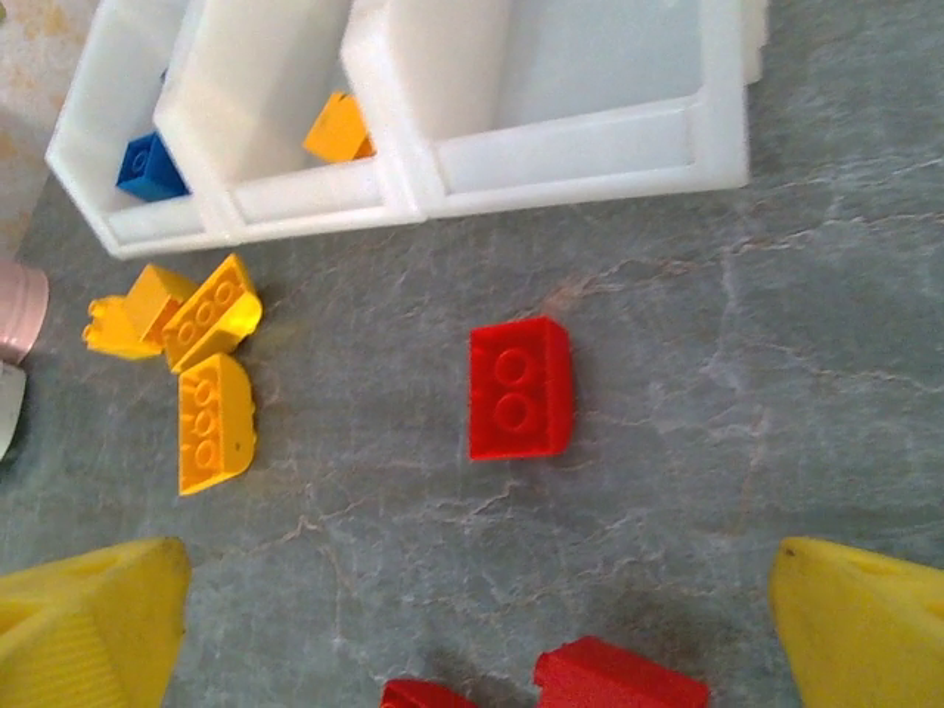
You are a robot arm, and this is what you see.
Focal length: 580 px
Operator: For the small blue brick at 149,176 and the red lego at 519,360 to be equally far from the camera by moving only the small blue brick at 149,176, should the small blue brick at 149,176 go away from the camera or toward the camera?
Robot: toward the camera
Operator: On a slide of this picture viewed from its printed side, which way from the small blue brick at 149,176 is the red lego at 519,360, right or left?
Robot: right
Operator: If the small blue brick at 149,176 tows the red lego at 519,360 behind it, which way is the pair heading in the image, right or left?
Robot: left
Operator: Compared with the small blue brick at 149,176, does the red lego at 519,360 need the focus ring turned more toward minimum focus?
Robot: yes
